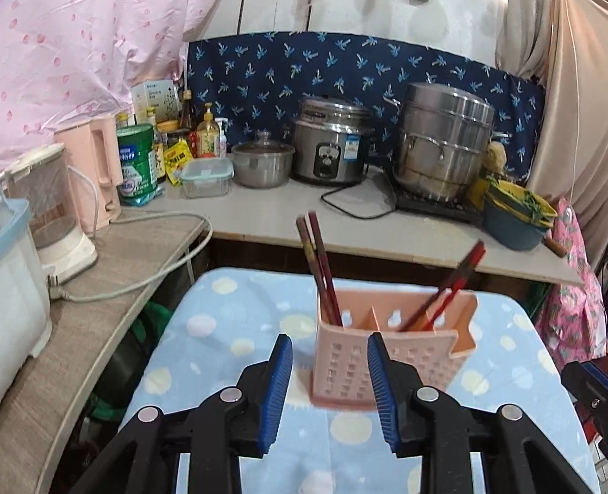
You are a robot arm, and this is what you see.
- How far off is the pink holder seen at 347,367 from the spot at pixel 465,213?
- 65.7 centimetres
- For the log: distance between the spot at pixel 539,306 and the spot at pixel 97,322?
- 117.3 centimetres
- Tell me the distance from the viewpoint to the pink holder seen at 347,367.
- 26.8 centimetres
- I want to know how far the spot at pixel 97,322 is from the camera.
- 31.6 centimetres
